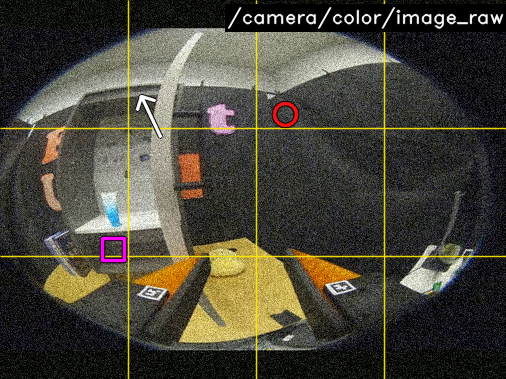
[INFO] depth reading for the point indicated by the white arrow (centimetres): 49.6
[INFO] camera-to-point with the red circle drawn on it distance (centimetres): 109.3
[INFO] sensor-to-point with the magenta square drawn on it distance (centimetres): 62.3
